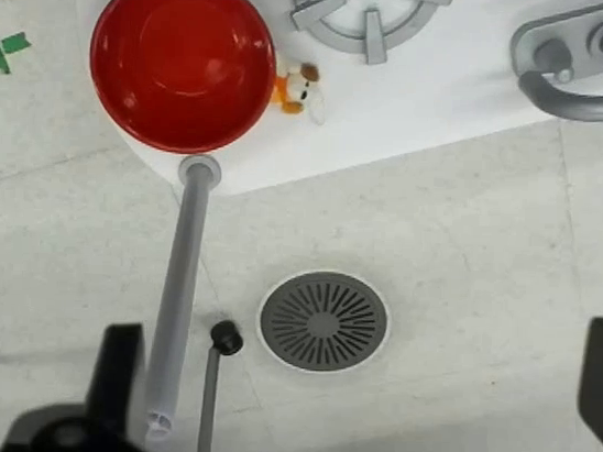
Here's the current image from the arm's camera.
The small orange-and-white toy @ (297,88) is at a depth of 0.78 m.
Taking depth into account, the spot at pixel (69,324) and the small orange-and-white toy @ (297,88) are 0.88 m apart.
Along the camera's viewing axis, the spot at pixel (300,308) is 1.45 m out.
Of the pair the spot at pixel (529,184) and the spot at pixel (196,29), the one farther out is the spot at pixel (529,184).
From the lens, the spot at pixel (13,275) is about 1.42 m away.
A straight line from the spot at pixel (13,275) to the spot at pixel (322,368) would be 0.60 m long.
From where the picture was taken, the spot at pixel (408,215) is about 1.35 m away.
